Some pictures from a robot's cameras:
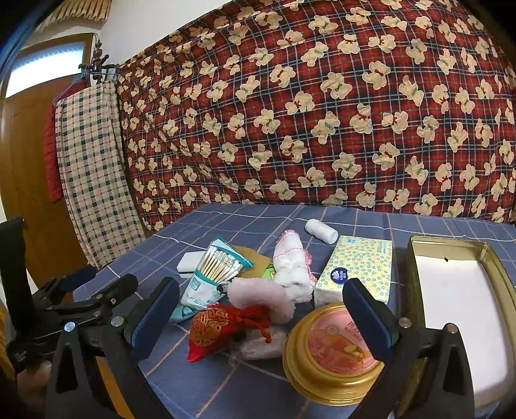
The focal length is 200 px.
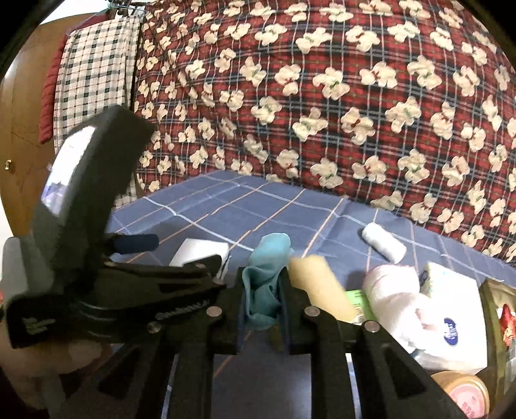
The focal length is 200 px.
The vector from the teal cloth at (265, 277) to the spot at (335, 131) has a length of 36.7 centimeters.
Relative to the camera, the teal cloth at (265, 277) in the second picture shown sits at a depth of 10.7 centimeters.
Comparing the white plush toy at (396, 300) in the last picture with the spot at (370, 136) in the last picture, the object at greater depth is the spot at (370, 136) in the last picture.
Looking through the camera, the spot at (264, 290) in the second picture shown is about 10.1 centimeters away.
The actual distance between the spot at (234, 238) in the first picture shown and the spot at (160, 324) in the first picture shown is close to 38.6 centimeters.
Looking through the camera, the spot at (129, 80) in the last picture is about 54.0 centimeters away.
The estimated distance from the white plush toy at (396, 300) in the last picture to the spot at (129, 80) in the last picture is 103.2 centimeters.
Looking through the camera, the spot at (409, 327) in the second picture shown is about 9.1 centimeters away.
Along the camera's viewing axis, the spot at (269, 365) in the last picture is 13.0 centimeters out.
